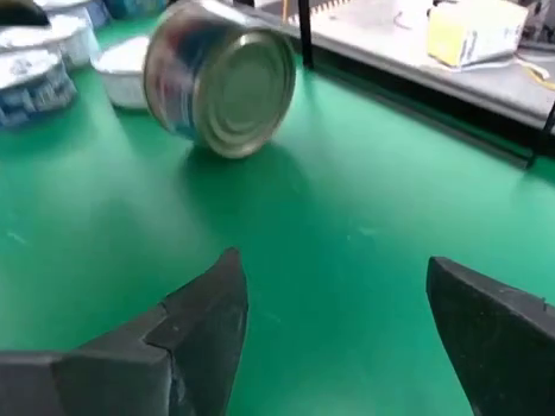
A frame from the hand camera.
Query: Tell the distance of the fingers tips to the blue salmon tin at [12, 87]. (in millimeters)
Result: 300
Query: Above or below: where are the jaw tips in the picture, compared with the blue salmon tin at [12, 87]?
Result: below
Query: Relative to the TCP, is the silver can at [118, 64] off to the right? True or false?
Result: false
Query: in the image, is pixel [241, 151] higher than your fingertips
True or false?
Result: true
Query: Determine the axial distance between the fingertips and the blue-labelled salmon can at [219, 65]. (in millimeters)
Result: 115
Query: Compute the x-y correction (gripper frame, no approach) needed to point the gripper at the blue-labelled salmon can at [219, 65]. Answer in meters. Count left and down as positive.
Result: [0.055, -0.052]
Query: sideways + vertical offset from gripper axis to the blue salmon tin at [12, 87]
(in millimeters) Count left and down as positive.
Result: [225, -37]
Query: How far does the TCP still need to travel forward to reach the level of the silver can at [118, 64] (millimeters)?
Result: 216
